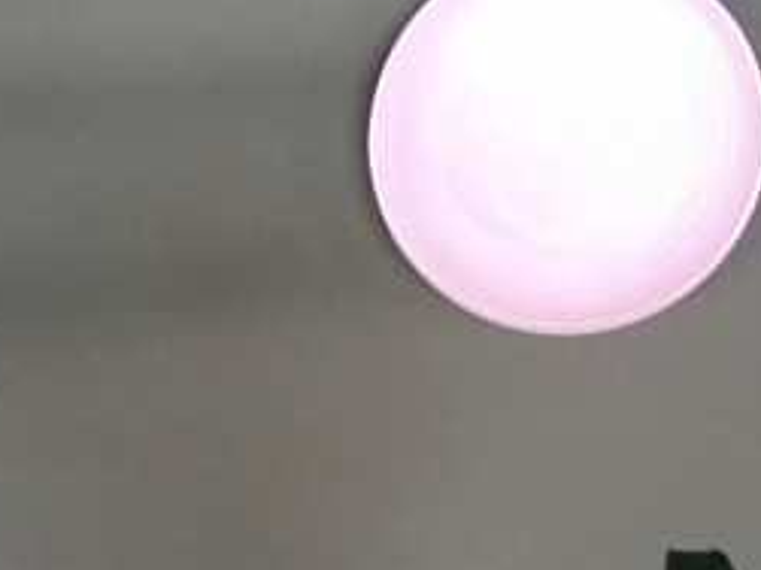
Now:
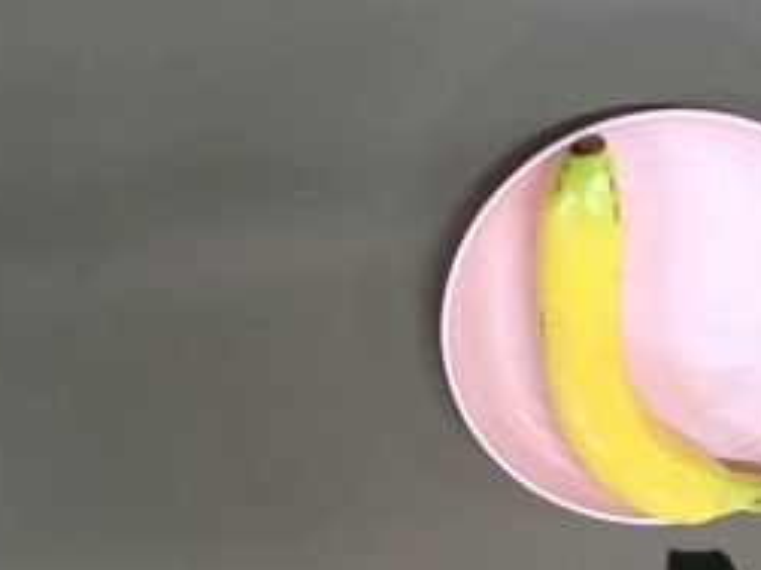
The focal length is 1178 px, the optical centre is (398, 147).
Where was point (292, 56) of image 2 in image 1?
out of view
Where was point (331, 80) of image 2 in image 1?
out of view
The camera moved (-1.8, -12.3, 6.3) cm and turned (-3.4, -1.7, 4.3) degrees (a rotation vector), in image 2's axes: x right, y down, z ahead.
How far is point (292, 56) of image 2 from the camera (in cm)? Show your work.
Same point in image 1: out of view, so can't triangulate
Estimated depth ≈ 50.9 cm
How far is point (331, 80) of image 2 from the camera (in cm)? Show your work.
Same point in image 1: out of view, so can't triangulate
Estimated depth ≈ 51.2 cm
